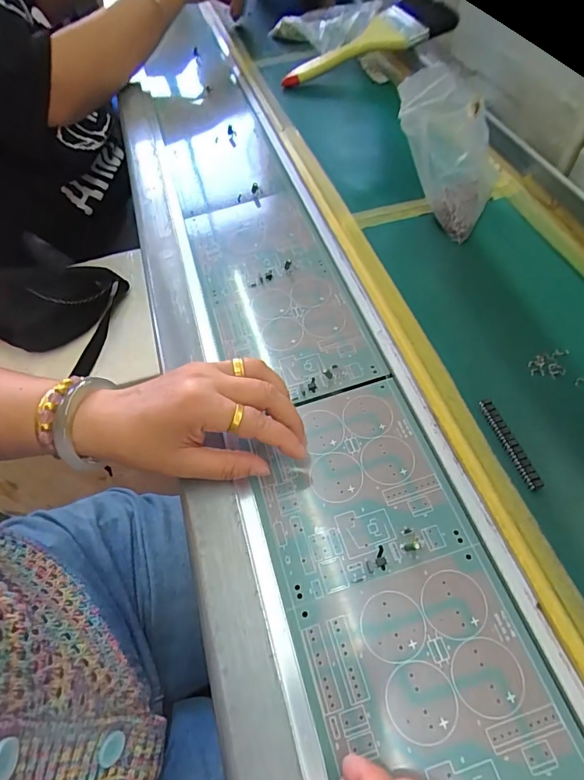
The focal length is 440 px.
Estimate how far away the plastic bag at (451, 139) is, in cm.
39.0
